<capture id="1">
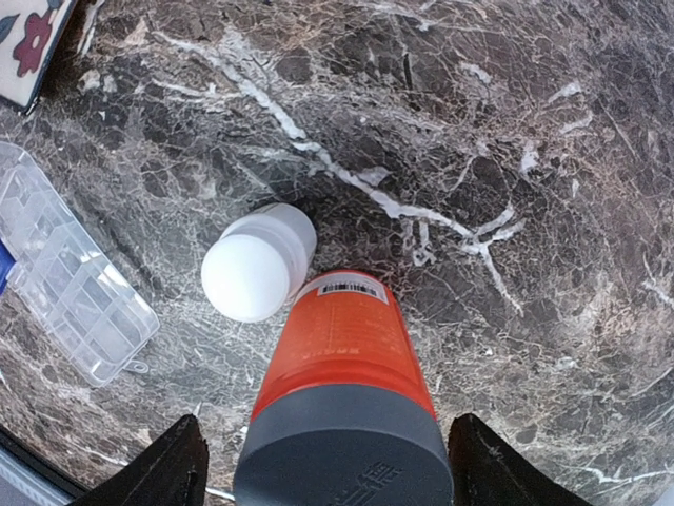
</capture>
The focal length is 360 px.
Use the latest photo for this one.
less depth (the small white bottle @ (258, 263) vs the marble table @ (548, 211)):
small white bottle
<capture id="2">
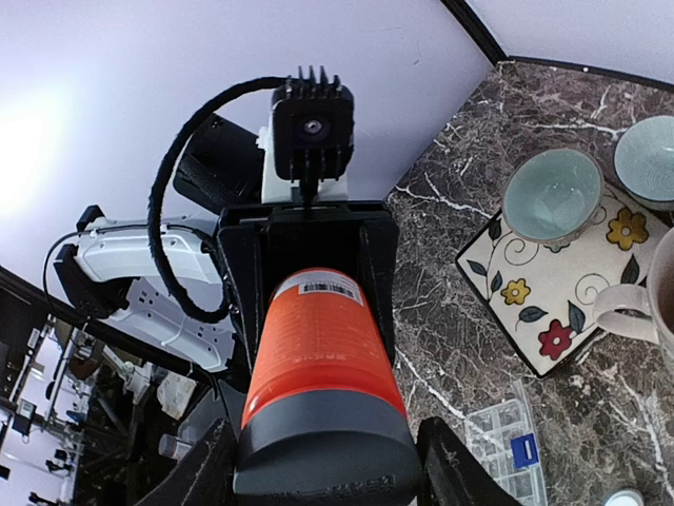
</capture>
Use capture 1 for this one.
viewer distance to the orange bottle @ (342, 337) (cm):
10.0
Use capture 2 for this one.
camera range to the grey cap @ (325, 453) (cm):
7.5
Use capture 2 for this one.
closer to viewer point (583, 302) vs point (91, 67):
point (583, 302)
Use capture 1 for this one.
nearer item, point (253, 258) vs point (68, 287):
point (253, 258)
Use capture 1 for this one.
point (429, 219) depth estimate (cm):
15.8
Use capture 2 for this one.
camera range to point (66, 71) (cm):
46.2
